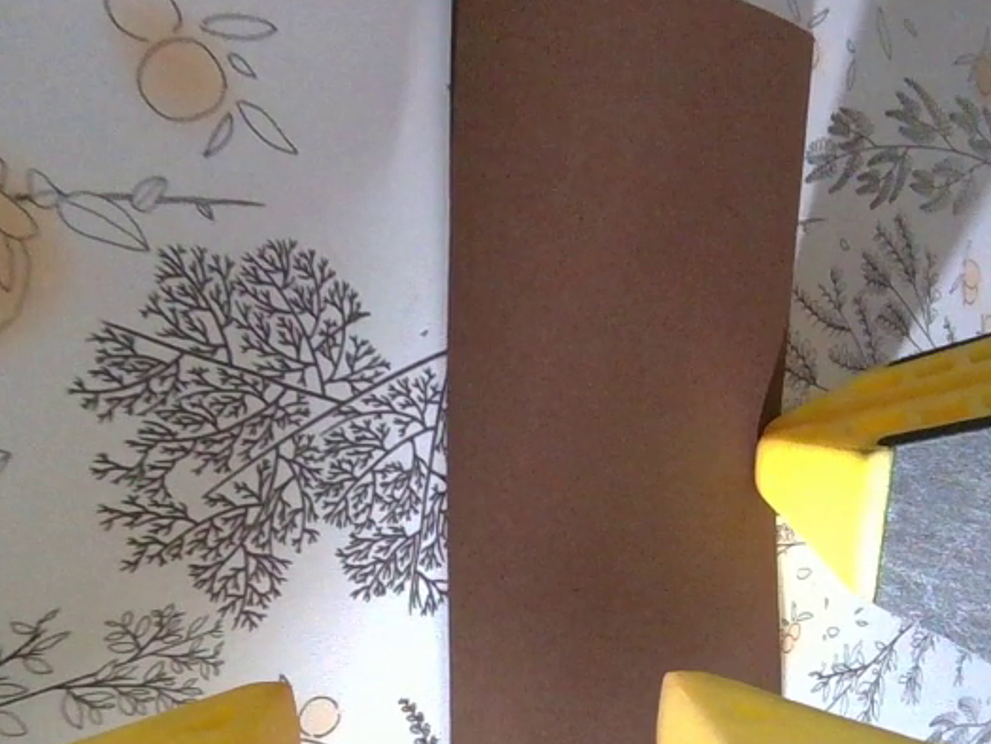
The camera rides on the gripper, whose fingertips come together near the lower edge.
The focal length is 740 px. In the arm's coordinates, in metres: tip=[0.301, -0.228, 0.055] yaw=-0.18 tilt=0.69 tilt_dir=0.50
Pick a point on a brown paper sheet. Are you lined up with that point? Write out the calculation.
Brown paper sheet: at (629, 155)
Going straight down, the gripper lands at: (354, 638)
Offset right in the image ≈ 0.061 m
Offset up in the image ≈ 0.091 m
Image right, in the arm's axes = (cos(yaw), sin(yaw)) = (cos(-0.18), sin(-0.18)) = (0.984, -0.179)
Image up, in the arm's axes = (-sin(yaw), cos(yaw)) = (0.179, 0.984)
Move = offset right · image right + offset up · image up = 0.061 · (0.984, -0.179) + 0.091 · (0.179, 0.984) = (0.076, 0.079) m
Target = tip + move = (0.301, -0.228) + (0.076, 0.079) = (0.377, -0.149) m
Distance to move = √(0.076² + 0.079²) = 0.110 m
Lined up (within 0.02 m)? 0.110 ≥ 0.02, so no
